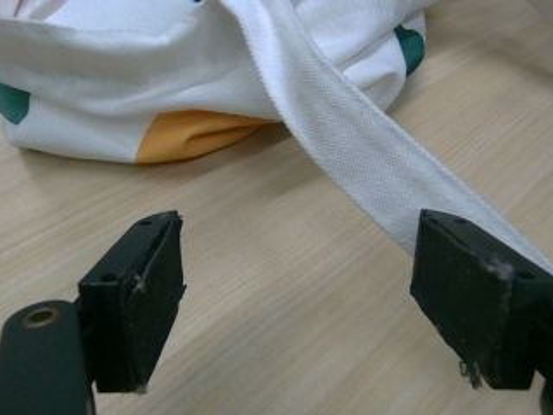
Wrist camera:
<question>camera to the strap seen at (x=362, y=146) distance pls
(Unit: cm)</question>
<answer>That's 12.1 cm.</answer>
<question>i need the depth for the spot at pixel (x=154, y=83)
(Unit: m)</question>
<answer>The depth is 0.153 m.</answer>
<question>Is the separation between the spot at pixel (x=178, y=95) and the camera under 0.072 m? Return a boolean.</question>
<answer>false</answer>
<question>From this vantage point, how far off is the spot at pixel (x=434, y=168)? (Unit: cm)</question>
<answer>I'd say 9.9 cm.</answer>
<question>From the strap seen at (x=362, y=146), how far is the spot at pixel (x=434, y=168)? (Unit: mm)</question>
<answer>Straight line: 28 mm.</answer>
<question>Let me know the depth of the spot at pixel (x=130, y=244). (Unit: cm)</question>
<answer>The spot at pixel (x=130, y=244) sits about 7.9 cm away.</answer>
